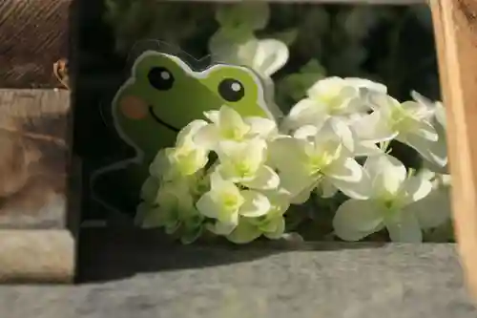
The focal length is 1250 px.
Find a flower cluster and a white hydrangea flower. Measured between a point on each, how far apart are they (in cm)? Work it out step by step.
Flower cluster: pixel (303, 166), depth ≈ 44.4 cm
White hydrangea flower: pixel (387, 204), depth ≈ 45.2 cm
Difference across the image ≈ 3.4 cm
Depth difference = 45.2 − 44.4 = 0.8 cm
Distance = √(difference across the image² + depth difference²) = √(3.4² + 0.8²) = 3.5 cm
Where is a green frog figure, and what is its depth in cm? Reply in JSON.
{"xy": [169, 114], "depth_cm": 46.7}
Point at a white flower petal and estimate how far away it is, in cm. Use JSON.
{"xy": [357, 220], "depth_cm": 45.3}
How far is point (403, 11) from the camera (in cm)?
49.2
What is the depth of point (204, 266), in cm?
43.5
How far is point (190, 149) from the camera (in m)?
0.449
